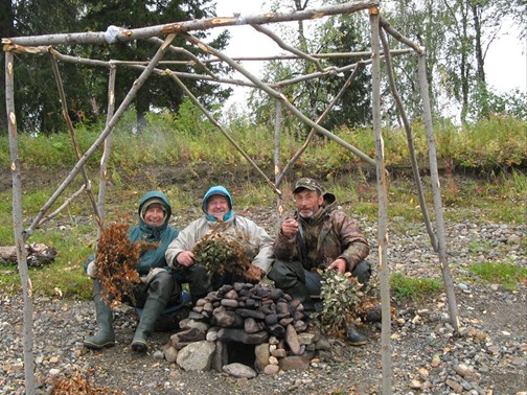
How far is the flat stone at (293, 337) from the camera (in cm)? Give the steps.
Opposite edges: (288, 324), (297, 355)
Actual size ~ 26.4 cm
Size in the image = sqrt((297 - 288)**2 + (355 - 324)**2) = 32 px
Focal length ~ 510 px
Distance = focal length * actual size / size in the image = 510 * 26.4 / 32 = 420.8 cm
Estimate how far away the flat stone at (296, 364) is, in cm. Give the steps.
Opposite edges: (279, 364), (308, 362)
Actual size ~ 23.2 cm
Size in the image = sqrt((308 - 279)**2 + (364 - 362)**2) = 29 px
Distance = focal length * actual size / size in the image = 510 * 23.2 / 29 = 408.0 cm
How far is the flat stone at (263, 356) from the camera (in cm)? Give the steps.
Opposite edges: (261, 344), (261, 372)
Actual size ~ 23.2 cm
Size in the image = 372 - 344 = 28 px
Distance = focal length * actual size / size in the image = 510 * 23.2 / 28 = 422.6 cm
